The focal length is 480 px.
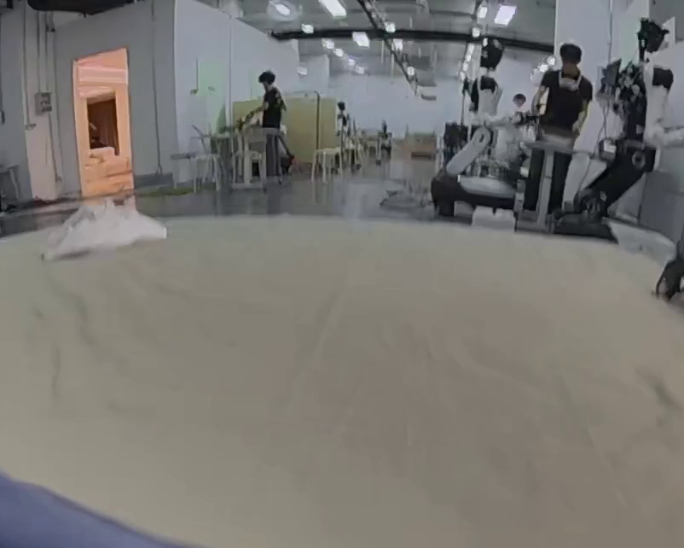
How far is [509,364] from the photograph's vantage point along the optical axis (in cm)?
37.9

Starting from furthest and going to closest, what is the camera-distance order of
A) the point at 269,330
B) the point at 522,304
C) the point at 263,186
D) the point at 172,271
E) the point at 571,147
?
1. the point at 263,186
2. the point at 571,147
3. the point at 172,271
4. the point at 522,304
5. the point at 269,330

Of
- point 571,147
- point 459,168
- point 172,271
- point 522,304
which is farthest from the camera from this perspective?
point 459,168

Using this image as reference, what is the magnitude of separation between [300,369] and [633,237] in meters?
2.52

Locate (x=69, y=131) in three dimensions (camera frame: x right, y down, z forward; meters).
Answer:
(-4.097, -2.455, 6.749)

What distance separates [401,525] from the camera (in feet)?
0.68

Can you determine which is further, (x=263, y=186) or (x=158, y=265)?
(x=263, y=186)

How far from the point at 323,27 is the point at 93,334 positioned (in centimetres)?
769.2

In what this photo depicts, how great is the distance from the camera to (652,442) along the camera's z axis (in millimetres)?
274

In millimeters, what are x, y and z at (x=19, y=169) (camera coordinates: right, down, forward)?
(-4794, -1927, 6404)

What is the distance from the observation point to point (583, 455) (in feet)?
0.85

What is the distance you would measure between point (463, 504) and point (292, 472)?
0.09m

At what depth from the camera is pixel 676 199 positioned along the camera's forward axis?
3150 mm

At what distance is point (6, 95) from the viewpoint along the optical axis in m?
6.14

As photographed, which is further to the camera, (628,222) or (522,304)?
(628,222)

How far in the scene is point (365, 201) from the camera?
491.2 centimetres

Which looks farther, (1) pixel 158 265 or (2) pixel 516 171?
(2) pixel 516 171

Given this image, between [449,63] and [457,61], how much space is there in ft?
0.36

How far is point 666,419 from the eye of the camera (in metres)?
0.30

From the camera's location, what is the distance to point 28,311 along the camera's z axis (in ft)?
1.71

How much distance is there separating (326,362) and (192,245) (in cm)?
50.1

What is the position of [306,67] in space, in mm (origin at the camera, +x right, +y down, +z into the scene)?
(-530, -3214, 7228)

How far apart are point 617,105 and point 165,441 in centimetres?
290.7
